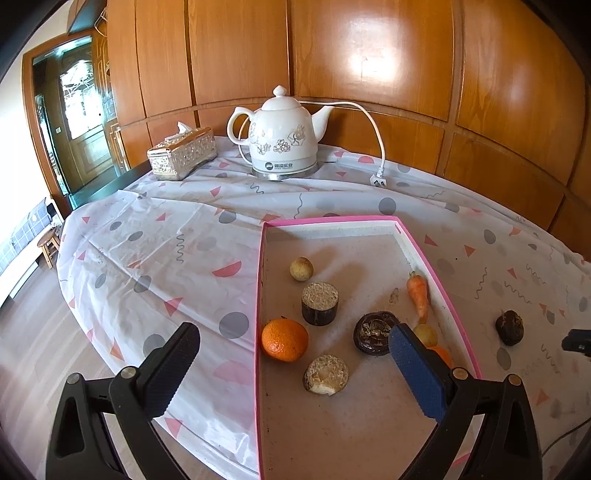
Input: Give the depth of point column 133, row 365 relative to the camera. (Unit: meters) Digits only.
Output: 0.185
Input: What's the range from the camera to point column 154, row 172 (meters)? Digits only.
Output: 0.513
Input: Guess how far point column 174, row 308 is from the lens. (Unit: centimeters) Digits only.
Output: 22.8
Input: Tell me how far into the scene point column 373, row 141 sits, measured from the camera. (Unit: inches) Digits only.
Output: 18.1
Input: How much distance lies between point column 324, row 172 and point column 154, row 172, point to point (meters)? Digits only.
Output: 0.460
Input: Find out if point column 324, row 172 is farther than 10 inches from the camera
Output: Yes.
